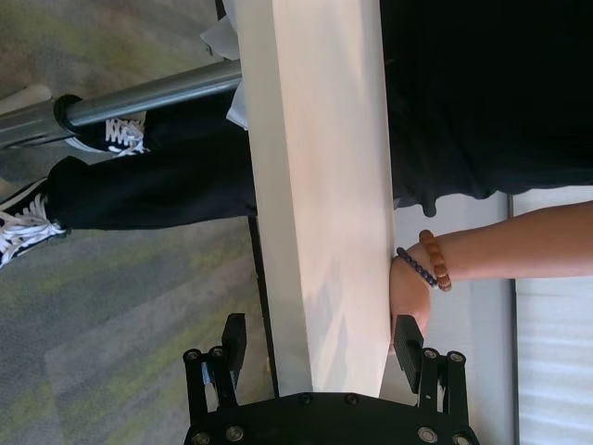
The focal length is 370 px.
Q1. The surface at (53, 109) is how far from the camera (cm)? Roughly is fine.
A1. 43 cm

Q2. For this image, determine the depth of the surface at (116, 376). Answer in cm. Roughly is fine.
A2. 98 cm

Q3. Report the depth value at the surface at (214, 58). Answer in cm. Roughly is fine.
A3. 142 cm

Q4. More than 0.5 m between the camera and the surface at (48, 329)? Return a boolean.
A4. true

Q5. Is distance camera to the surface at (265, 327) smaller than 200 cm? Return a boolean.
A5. true

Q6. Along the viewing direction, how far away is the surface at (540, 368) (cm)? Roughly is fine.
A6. 123 cm

